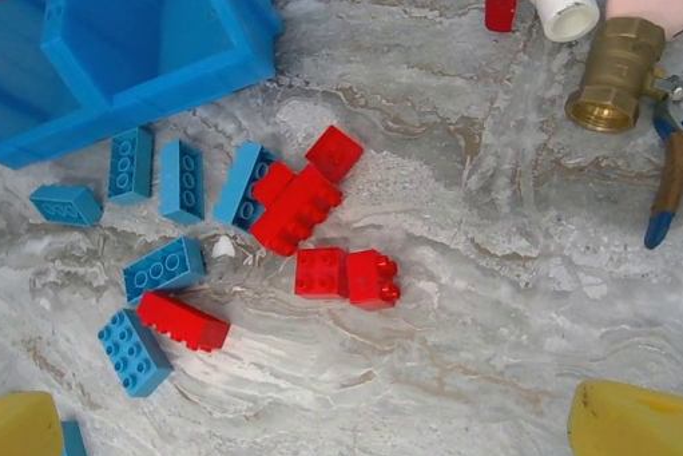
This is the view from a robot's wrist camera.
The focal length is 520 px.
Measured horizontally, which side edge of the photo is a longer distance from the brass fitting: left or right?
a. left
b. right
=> a
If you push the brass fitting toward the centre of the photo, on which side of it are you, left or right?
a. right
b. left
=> a
